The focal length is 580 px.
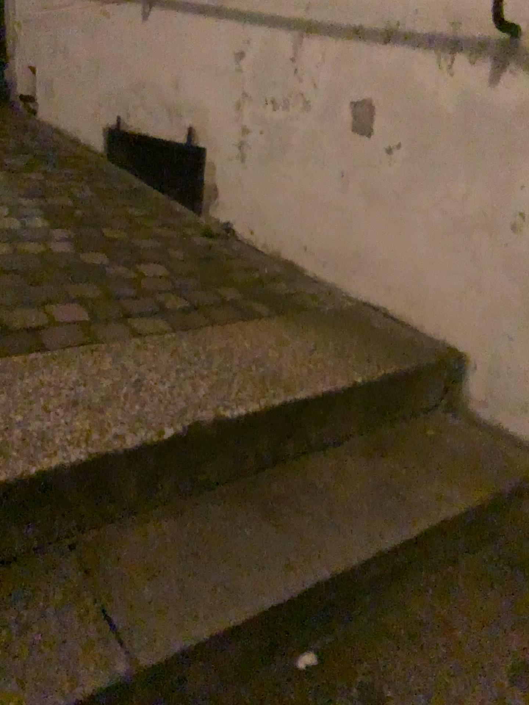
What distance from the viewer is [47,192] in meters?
2.17

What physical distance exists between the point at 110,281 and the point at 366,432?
79 centimetres

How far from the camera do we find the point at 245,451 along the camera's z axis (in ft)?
3.85

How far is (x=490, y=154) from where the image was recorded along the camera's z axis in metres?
1.35

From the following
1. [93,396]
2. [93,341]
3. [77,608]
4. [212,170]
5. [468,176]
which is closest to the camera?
[77,608]

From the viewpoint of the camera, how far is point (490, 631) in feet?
3.68

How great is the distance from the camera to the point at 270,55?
185 cm

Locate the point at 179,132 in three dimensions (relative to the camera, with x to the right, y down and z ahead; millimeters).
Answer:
(-341, -859, 2322)

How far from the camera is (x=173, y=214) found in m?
2.22

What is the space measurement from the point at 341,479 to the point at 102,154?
2248 mm

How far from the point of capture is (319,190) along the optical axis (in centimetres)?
179

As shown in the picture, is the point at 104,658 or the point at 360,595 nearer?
the point at 104,658

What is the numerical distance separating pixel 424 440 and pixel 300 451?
0.36 meters

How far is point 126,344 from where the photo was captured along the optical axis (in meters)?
1.29

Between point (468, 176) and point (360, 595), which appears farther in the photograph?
point (468, 176)

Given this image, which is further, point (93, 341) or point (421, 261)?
point (421, 261)

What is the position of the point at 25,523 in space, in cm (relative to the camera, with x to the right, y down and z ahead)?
(-39, 29, 93)

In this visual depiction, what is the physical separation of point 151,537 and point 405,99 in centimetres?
123

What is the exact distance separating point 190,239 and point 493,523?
1.30 meters

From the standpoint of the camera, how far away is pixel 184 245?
1.94 m

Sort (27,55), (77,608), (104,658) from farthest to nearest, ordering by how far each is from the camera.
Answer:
(27,55) → (77,608) → (104,658)

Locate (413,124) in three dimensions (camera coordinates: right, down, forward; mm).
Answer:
(389, -574, 1495)

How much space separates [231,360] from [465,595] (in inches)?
27.4
